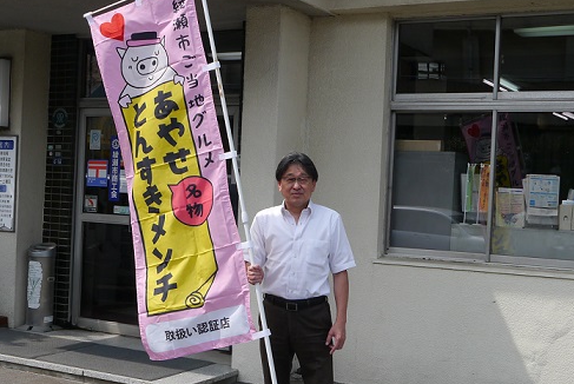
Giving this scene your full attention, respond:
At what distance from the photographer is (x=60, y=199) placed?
944 cm

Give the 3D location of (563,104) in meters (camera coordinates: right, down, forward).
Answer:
(2.22, -0.70, 7.21)

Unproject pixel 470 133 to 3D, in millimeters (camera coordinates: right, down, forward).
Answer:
(1561, -495, 7615)

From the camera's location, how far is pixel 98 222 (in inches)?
367

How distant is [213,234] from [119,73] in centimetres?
116

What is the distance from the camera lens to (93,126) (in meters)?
9.45

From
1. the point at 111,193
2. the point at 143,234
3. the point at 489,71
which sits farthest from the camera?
the point at 111,193

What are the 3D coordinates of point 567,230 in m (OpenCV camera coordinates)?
(2.26, 0.31, 7.25)

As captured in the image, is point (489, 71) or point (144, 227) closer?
point (144, 227)

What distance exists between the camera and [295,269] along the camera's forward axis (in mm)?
5154

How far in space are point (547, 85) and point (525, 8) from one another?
66 centimetres

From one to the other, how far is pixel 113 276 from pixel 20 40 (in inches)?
105

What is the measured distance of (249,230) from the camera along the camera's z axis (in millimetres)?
5565

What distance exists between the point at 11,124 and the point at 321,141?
349 cm

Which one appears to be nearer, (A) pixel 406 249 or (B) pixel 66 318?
(A) pixel 406 249

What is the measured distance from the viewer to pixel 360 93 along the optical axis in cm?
785

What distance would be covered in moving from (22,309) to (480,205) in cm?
490

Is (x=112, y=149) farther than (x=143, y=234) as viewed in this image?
Yes

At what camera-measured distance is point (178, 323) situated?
513cm

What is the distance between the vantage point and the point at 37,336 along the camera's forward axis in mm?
8895

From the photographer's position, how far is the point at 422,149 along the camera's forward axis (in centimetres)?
782

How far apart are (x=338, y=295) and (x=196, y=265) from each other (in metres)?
0.85

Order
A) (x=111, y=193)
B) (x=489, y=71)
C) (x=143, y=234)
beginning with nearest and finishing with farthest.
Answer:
(x=143, y=234) → (x=489, y=71) → (x=111, y=193)
